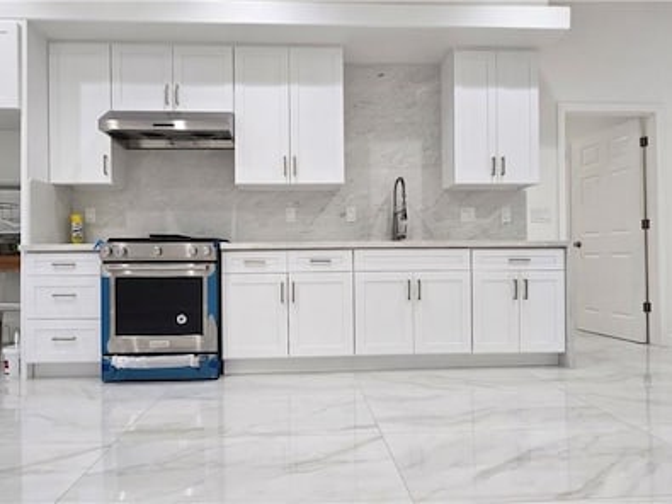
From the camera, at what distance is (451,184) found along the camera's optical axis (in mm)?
4209

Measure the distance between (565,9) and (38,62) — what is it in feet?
11.3

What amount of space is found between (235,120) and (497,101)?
1.84m

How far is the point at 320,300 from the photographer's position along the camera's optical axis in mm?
3638

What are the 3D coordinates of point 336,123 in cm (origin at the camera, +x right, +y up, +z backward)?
(0, 89, -401)

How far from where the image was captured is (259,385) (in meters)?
3.30

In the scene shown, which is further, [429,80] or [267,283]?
[429,80]

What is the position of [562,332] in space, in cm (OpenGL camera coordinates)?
(146, -52, -380)

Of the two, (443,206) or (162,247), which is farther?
(443,206)

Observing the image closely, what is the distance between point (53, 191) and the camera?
391cm

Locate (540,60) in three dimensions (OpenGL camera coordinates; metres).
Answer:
(1.63, 1.53, -4.69)

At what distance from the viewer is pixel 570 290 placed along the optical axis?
150 inches

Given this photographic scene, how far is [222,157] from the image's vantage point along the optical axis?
14.0 ft

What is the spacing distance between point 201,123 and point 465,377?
228 cm

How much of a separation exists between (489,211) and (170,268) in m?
2.44

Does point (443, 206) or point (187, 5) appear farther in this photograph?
point (443, 206)

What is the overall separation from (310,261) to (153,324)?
103cm

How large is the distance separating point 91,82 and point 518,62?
2.96 meters

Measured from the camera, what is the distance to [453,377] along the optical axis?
3.50 metres

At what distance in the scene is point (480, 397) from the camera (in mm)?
2934

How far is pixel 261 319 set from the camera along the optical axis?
3.59 metres
